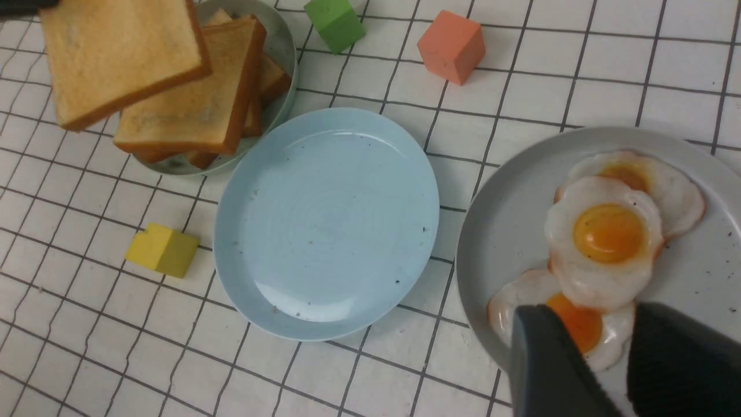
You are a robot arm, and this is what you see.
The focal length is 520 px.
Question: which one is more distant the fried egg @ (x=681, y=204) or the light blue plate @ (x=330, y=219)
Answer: light blue plate

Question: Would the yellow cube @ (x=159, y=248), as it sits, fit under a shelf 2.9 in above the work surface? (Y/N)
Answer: Y

